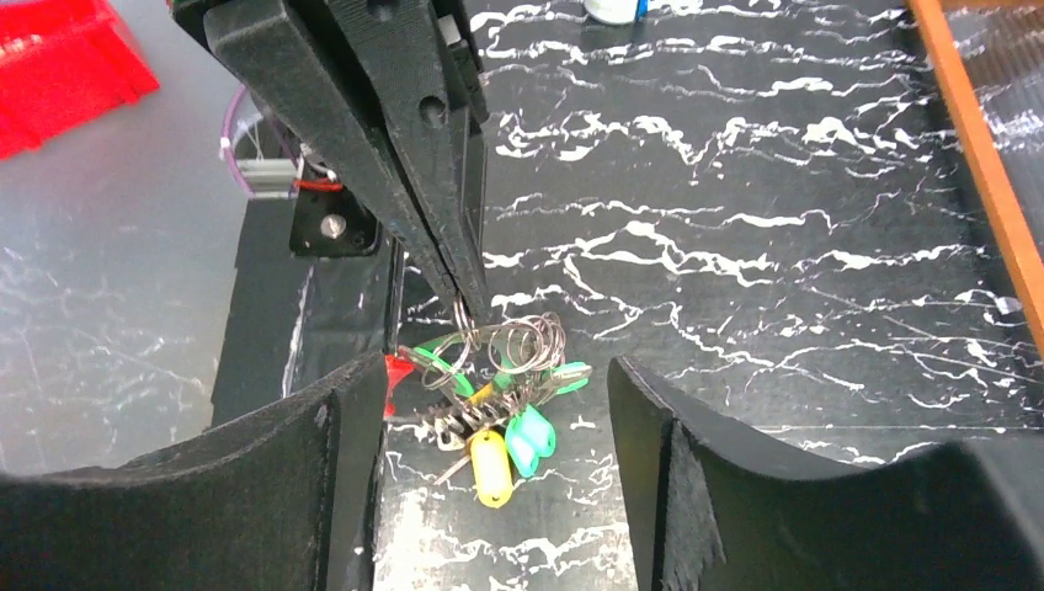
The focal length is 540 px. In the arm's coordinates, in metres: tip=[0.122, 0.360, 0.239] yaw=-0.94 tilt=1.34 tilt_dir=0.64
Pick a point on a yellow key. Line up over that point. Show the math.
Yellow key: pixel (494, 483)
Spot straight below the gripper: (518, 480)
Offset right in the image ≈ -0.015 m
Offset up in the image ≈ -0.003 m
Image right, in the arm's axes = (cos(yaw), sin(yaw)) = (cos(-0.94), sin(-0.94)) = (0.590, -0.808)
Image up, in the arm's axes = (-sin(yaw), cos(yaw)) = (0.808, 0.590)
Move = offset right × image right + offset up × image up = -0.015 × (0.590, -0.808) + (-0.003) × (0.808, 0.590) = (-0.011, 0.010) m
Goal = tip + move = (0.122, 0.360) + (-0.011, 0.010) = (0.111, 0.370) m
Distance to move = √((-0.011)² + 0.010²) = 0.015 m
Already lined up (within 0.02 m)? 0.015 < 0.02, so yes
